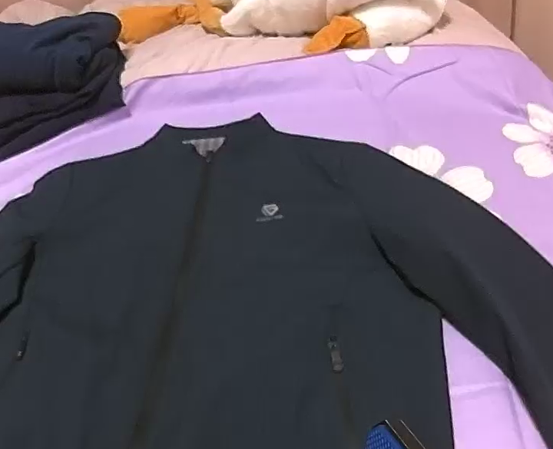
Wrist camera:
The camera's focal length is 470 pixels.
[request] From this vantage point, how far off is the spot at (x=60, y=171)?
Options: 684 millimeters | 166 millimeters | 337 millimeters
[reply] 684 millimeters
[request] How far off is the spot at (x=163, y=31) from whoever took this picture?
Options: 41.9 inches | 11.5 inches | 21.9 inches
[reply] 41.9 inches
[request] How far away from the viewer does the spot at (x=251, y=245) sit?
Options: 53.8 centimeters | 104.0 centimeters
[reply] 53.8 centimeters
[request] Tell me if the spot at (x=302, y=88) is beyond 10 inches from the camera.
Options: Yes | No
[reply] Yes
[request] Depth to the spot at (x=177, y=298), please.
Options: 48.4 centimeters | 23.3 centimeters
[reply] 48.4 centimeters
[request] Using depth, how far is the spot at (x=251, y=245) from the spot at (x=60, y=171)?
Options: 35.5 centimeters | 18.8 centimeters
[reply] 35.5 centimeters
